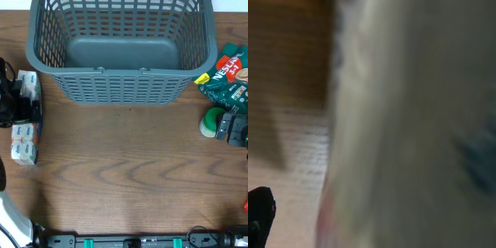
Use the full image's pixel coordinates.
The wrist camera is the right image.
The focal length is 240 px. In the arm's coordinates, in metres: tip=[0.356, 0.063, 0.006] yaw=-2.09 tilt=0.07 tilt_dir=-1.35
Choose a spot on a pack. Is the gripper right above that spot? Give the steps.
Pack: pixel (463, 125)
Where the gripper would land: (381, 178)
Error right in the picture ≈ 0.035 m
Error up in the picture ≈ 0.027 m
Picture right, in the arm's axes = (cos(yaw), sin(yaw)) = (cos(-2.09), sin(-2.09)) = (-0.496, -0.868)
Picture up, in the arm's axes = (-sin(yaw), cos(yaw)) = (0.868, -0.496)
Move = error right × picture right + error up × picture up = 0.035 × (-0.496, -0.868) + 0.027 × (0.868, -0.496) = (0.006, -0.044) m
Target = tip + move = (0.356, 0.063) + (0.006, -0.044) = (0.362, 0.019) m
Length of the move = √(0.006² + (-0.044)²) = 0.044 m
Lined up (within 0.02 m)? 0.044 ≥ 0.02, so no
